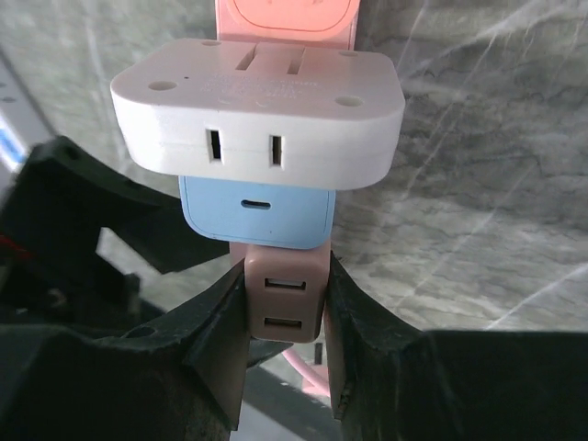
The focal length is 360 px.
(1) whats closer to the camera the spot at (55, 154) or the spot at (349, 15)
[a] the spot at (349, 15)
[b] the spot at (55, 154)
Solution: [a]
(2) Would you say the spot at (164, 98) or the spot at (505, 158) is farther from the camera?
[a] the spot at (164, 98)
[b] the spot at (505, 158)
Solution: [b]
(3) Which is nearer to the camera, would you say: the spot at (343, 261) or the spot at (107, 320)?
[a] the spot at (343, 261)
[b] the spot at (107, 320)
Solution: [b]
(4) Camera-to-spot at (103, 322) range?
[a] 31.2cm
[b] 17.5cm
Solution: [b]
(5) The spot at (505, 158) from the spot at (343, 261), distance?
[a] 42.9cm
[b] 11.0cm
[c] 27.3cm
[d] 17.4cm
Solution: [b]
